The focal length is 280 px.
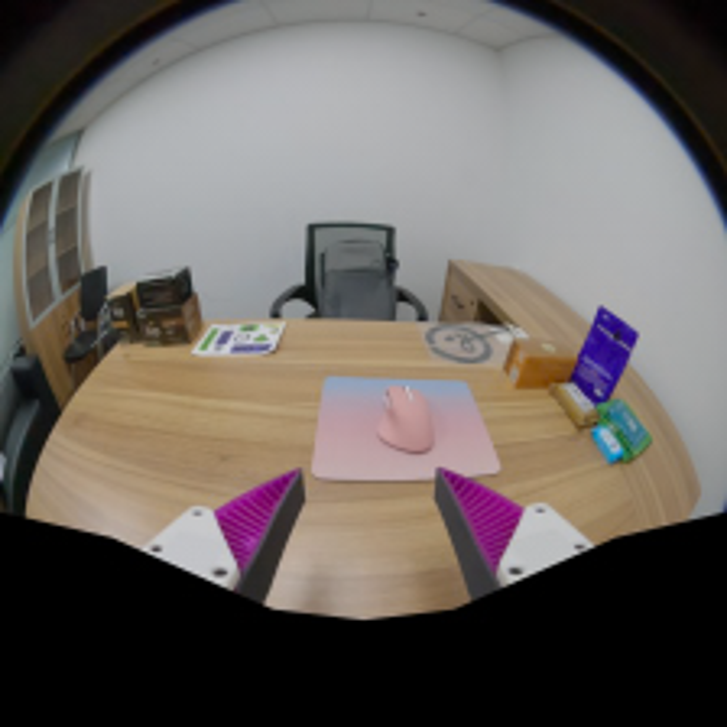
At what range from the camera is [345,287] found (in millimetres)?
1162

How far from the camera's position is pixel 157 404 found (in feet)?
1.338

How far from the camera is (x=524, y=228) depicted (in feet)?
4.294

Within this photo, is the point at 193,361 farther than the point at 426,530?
Yes

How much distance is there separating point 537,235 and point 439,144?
782 millimetres

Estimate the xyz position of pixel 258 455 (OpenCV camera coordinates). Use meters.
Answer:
(-0.145, 0.127, 0.354)

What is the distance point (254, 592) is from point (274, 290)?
1854 millimetres

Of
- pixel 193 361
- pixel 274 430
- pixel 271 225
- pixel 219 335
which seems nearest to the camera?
pixel 274 430

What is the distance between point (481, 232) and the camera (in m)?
1.573

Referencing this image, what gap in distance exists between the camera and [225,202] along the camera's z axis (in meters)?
1.403

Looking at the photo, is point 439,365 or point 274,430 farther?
point 439,365

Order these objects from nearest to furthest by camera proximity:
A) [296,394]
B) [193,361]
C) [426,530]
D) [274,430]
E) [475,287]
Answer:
[426,530] < [274,430] < [296,394] < [193,361] < [475,287]

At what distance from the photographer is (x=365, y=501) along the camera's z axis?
12.26 inches

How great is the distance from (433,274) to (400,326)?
120.6cm

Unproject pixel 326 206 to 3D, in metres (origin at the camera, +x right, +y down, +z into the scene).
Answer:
(-0.223, -0.921, 1.484)

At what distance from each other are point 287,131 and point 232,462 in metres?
1.737

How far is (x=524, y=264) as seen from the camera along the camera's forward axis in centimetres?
136.4

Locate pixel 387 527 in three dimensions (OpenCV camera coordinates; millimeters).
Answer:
(27, 187, 283)

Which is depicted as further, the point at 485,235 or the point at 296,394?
the point at 485,235

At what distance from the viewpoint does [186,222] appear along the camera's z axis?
4.690 feet

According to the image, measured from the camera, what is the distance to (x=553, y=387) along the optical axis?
0.480 metres

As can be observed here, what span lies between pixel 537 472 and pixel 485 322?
2.679 feet

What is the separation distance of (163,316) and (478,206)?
1.753 m
